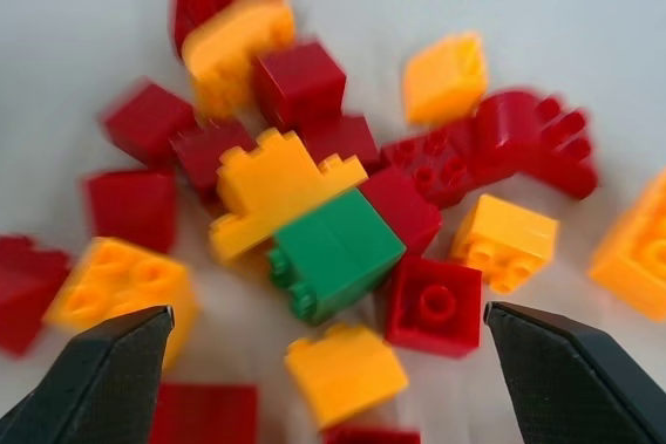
1. I want to know how far the yellow brick at (348, 371) is from the camera. Use mm.
Approximately 141 millimetres
2. The green block — how wide is it in reality (mm)?
Approximately 42 millimetres
3. What's the grasp width for the yellow brick at (348, 371) (mm)?
Approximately 31 millimetres
4. Checking: how far is the green block from my camera right now (mm)?
Approximately 145 millimetres
